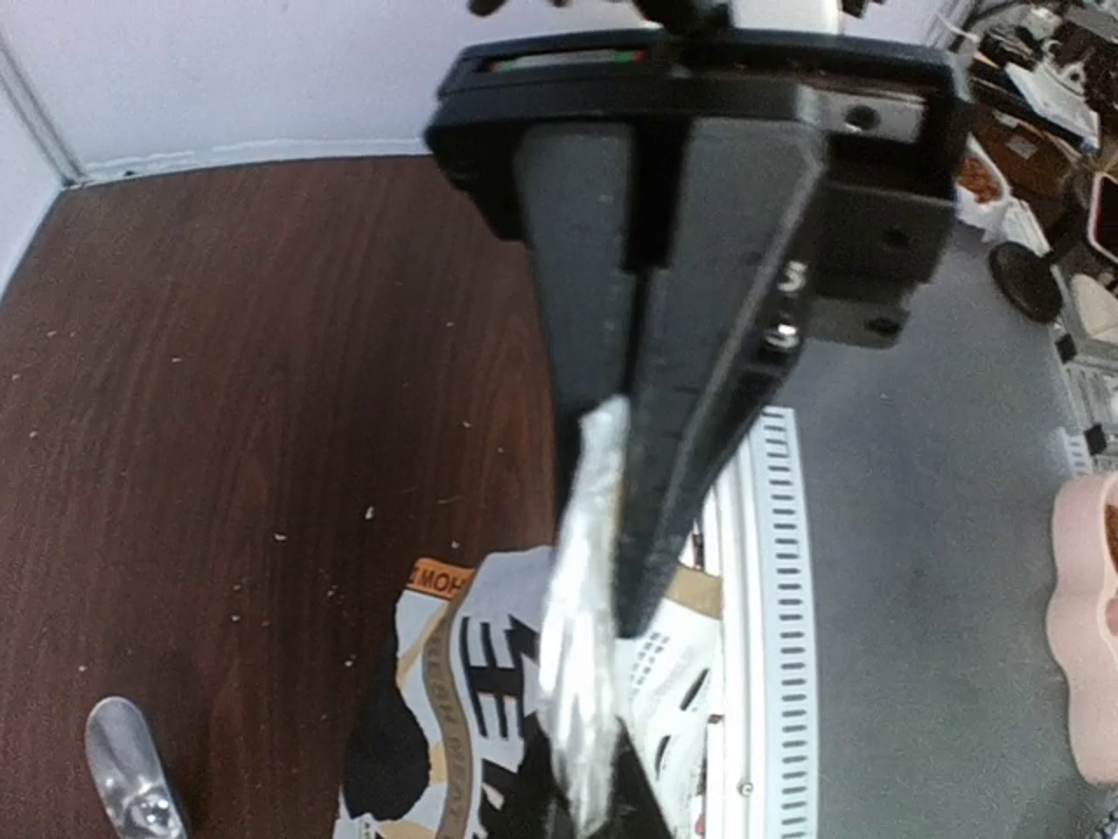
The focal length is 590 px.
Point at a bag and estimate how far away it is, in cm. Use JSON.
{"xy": [586, 526], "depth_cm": 8.4}
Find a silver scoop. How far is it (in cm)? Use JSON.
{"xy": [131, 789], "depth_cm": 25.9}
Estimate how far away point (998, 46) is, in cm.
198.8
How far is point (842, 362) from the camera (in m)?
0.47
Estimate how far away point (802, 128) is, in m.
0.07
